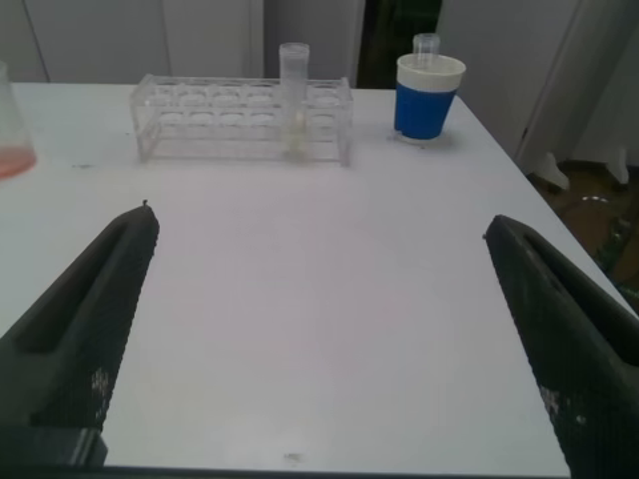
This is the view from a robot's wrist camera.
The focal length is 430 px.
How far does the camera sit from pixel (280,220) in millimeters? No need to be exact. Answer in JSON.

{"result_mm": 409}

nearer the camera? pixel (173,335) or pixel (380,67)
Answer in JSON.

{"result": "pixel (173,335)"}

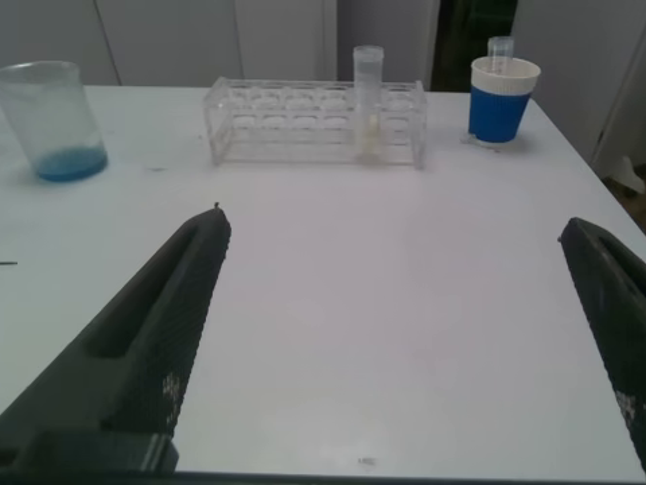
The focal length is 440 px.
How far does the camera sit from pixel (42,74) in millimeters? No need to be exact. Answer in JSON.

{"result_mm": 466}

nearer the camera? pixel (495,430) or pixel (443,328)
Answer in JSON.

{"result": "pixel (495,430)"}

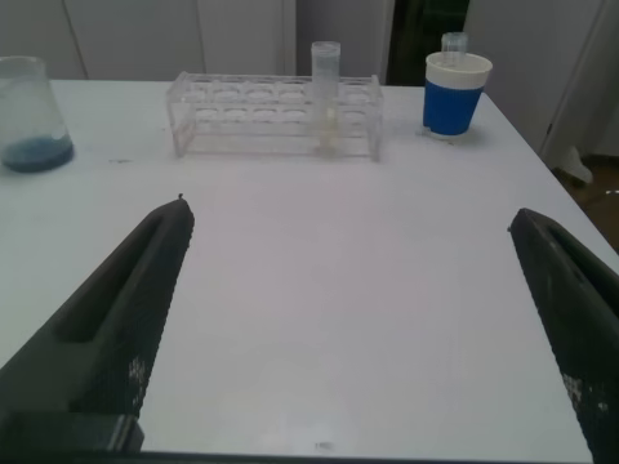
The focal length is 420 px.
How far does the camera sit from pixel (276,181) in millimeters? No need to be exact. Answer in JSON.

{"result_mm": 453}

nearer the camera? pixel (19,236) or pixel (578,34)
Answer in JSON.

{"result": "pixel (19,236)"}

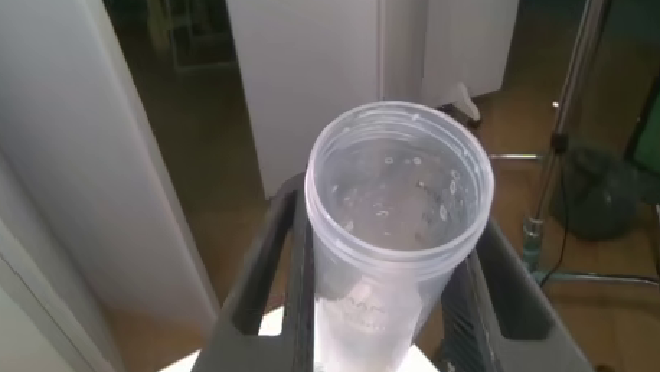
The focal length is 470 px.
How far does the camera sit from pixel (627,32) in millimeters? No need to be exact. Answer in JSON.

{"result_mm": 2436}

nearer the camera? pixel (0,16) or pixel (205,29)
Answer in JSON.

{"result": "pixel (0,16)"}

